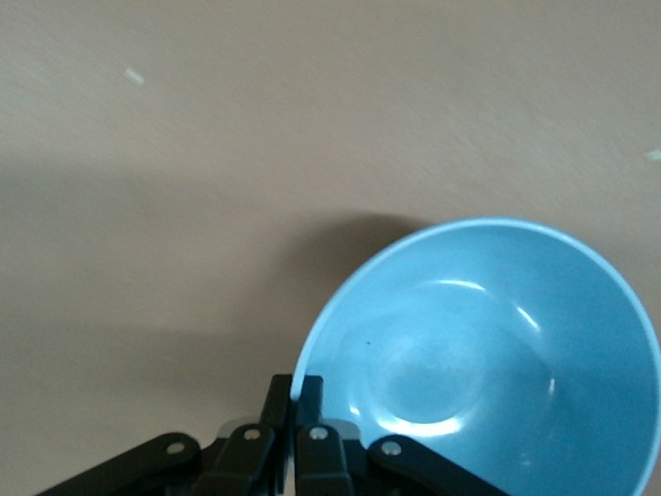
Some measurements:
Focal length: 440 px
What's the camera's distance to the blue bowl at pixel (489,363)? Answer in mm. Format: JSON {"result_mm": 189}
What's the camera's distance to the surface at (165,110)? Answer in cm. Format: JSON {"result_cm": 18.2}
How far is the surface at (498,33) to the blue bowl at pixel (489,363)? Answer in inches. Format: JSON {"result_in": 5.6}
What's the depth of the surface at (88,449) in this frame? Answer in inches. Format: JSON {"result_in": 8.0}
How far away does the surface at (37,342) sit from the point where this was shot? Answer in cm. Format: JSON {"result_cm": 19.4}
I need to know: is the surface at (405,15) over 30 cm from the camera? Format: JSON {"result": false}
